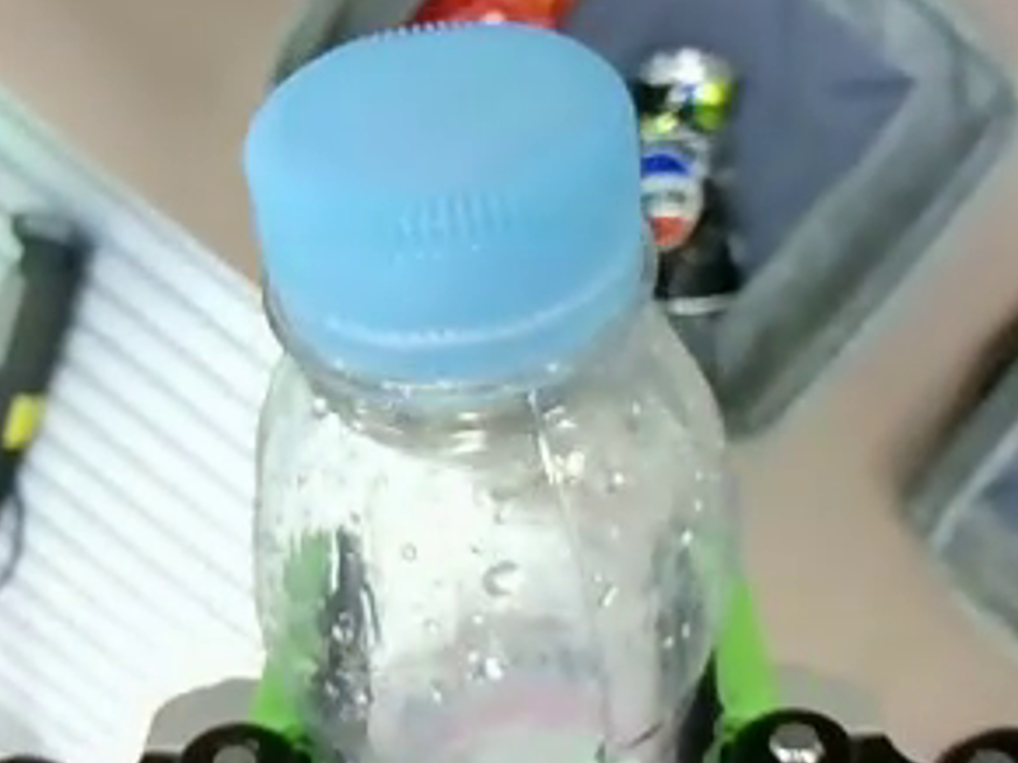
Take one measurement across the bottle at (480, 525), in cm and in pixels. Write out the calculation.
True size: about 4.3 cm
Opposite edges: (255, 531), (731, 519)
Size in pixels = sqrt((731 - 255)^2 + (531 - 519)^2) = 476 px
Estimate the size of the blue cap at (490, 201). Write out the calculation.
True size: about 2.9 cm
Opposite edges: (255, 227), (638, 186)
Size in pixels = sqrt((638 - 255)^2 + (227 - 186)^2) = 385 px
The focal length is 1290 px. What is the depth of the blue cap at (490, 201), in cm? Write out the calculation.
Distance from the camera = focal length * true size / size in pixels = 1290 * 2.9 / 385 = 9.7 cm
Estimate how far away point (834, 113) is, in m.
0.585
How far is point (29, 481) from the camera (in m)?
0.901
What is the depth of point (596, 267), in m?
0.093
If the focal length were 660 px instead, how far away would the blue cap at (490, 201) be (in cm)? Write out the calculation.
Distance from the camera = focal length * true size / size in pixels = 660 * 2.9 / 385 = 5.0 cm
